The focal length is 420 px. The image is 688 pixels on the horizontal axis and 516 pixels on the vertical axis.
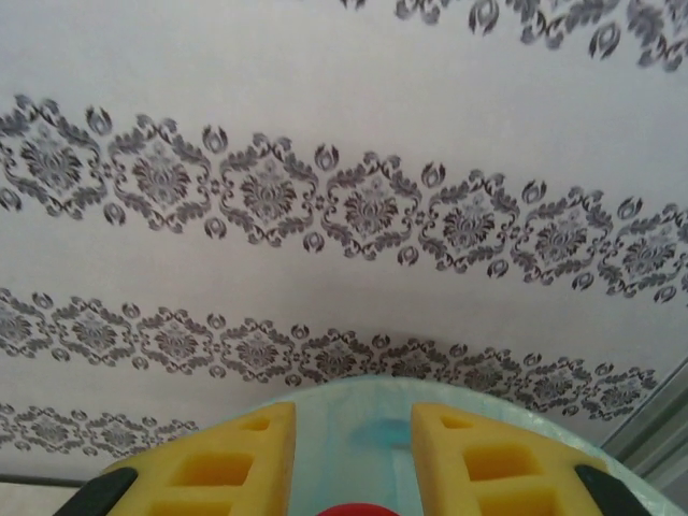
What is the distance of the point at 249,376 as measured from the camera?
33.6 cm

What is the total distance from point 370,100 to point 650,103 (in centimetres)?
14.1

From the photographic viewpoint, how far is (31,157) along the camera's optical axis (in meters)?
0.23

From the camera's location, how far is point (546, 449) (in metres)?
0.07

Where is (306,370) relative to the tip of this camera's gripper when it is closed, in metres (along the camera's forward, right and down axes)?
(0.238, -0.030, 0.049)

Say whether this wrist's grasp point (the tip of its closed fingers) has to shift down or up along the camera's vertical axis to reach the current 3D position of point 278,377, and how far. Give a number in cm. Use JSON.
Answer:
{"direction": "down", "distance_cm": 5.6}

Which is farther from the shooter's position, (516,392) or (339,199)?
(516,392)

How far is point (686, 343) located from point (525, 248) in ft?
0.54

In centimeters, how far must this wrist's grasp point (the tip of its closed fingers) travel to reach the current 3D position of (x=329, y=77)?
16.8

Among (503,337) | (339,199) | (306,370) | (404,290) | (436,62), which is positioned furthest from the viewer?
(306,370)

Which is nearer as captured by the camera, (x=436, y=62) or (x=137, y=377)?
(x=436, y=62)

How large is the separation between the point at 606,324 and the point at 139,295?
0.33 m

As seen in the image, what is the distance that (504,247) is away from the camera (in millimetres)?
263

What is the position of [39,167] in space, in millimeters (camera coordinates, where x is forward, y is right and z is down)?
(232, -169, -53)

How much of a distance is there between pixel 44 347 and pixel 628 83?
410mm

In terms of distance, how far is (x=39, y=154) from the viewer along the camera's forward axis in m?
0.23

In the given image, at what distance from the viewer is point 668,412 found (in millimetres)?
333

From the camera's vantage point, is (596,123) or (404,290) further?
(404,290)

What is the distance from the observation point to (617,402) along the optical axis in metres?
0.35

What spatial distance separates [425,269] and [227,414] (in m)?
0.22

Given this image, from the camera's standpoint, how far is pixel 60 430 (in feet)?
1.23

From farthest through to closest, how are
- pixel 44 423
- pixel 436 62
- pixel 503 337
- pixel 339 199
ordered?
pixel 44 423 → pixel 503 337 → pixel 339 199 → pixel 436 62

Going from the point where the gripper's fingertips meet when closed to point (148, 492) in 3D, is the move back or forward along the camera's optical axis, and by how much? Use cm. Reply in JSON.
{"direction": "back", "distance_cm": 3.5}

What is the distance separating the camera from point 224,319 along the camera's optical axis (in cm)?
30.0

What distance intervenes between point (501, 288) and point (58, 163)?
277 mm

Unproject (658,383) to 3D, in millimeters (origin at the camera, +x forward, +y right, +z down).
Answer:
(336, 253, 97)

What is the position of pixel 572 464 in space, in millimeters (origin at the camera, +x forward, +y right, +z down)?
(64, 35, 31)
